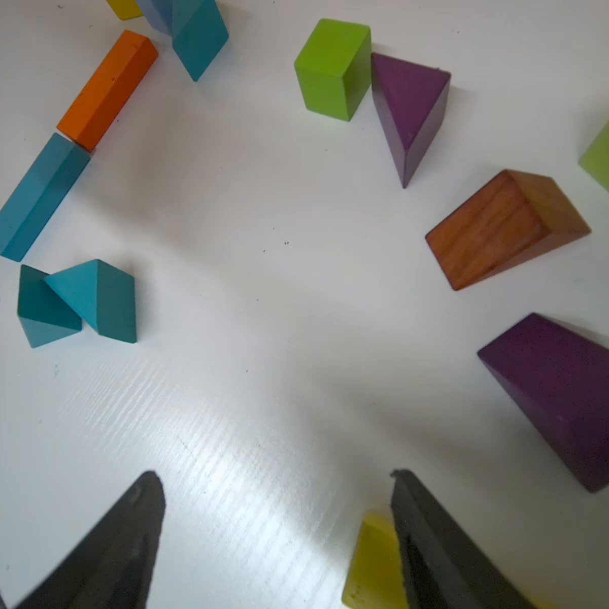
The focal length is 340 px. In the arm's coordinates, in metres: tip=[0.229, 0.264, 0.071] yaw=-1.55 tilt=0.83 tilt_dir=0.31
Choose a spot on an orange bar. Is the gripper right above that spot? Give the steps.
Orange bar: pixel (109, 89)
Going straight down, the gripper lands at: (316, 465)
Error right in the image ≈ -0.144 m
Error up in the image ≈ 0.233 m
Image right, in the arm's axes = (cos(yaw), sin(yaw)) = (cos(-1.55), sin(-1.55)) = (0.021, -1.000)
Image up, in the arm's axes = (-sin(yaw), cos(yaw)) = (1.000, 0.021)
Move = error right × image right + error up × image up = -0.144 × (0.021, -1.000) + 0.233 × (1.000, 0.021) = (0.230, 0.149) m
New position = tip + move = (0.229, 0.264) + (0.230, 0.149) = (0.459, 0.413) m
Length of the move = √(0.230² + 0.149²) = 0.274 m
Lined up (within 0.02 m)? 0.274 ≥ 0.02, so no
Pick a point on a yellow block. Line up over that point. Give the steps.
Yellow block: pixel (374, 564)
Going straight down, the gripper lands at: (316, 465)
Error right in the image ≈ 0.023 m
Error up in the image ≈ -0.029 m
Image right, in the arm's axes = (cos(yaw), sin(yaw)) = (cos(-1.55), sin(-1.55)) = (0.021, -1.000)
Image up, in the arm's axes = (-sin(yaw), cos(yaw)) = (1.000, 0.021)
Move = error right × image right + error up × image up = 0.023 × (0.021, -1.000) + (-0.029) × (1.000, 0.021) = (-0.029, -0.024) m
New position = tip + move = (0.229, 0.264) + (-0.029, -0.024) = (0.200, 0.240) m
Length of the move = √((-0.029)² + (-0.024)²) = 0.038 m
Already lined up (within 0.02 m)? 0.038 ≥ 0.02, so no
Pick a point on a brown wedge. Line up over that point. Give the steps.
Brown wedge: pixel (506, 229)
Going straight down, the gripper lands at: (316, 465)
Error right in the image ≈ 0.083 m
Error up in the image ≈ 0.086 m
Image right, in the arm's axes = (cos(yaw), sin(yaw)) = (cos(-1.55), sin(-1.55)) = (0.021, -1.000)
Image up, in the arm's axes = (-sin(yaw), cos(yaw)) = (1.000, 0.021)
Move = error right × image right + error up × image up = 0.083 × (0.021, -1.000) + 0.086 × (1.000, 0.021) = (0.088, -0.081) m
New position = tip + move = (0.229, 0.264) + (0.088, -0.081) = (0.317, 0.183) m
Length of the move = √(0.088² + (-0.081)²) = 0.120 m
Already lined up (within 0.02 m)? 0.120 ≥ 0.02, so no
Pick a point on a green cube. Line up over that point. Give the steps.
Green cube: pixel (332, 69)
Going straight down, the gripper lands at: (316, 465)
Error right in the image ≈ 0.020 m
Error up in the image ≈ 0.177 m
Image right, in the arm's axes = (cos(yaw), sin(yaw)) = (cos(-1.55), sin(-1.55)) = (0.021, -1.000)
Image up, in the arm's axes = (-sin(yaw), cos(yaw)) = (1.000, 0.021)
Move = error right × image right + error up × image up = 0.020 × (0.021, -1.000) + 0.177 × (1.000, 0.021) = (0.177, -0.016) m
New position = tip + move = (0.229, 0.264) + (0.177, -0.016) = (0.406, 0.248) m
Length of the move = √(0.177² + (-0.016)²) = 0.178 m
Already lined up (within 0.02 m)? 0.178 ≥ 0.02, so no
